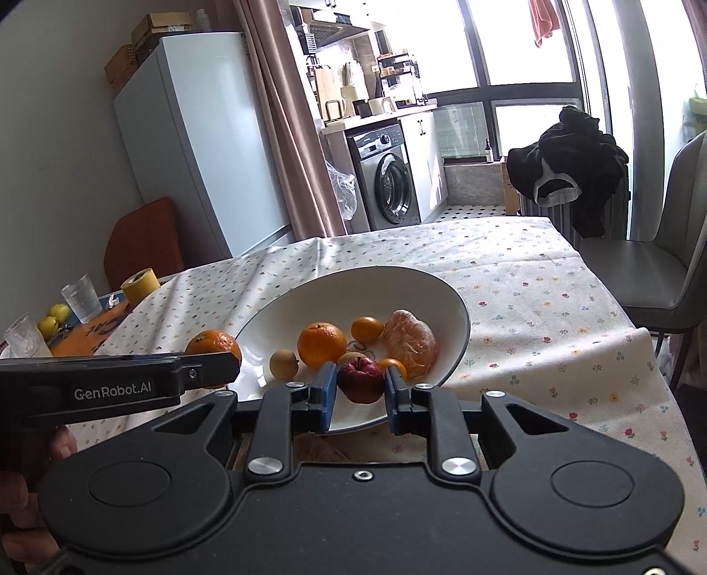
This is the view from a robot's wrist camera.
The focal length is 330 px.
- deeper object, point (502, 337) vs point (532, 81): point (532, 81)
- point (544, 241) observed depth (cm): 38.9
- deeper object, point (566, 282) vs point (592, 381): point (566, 282)
- estimated depth of point (591, 275) (cm): 29.9
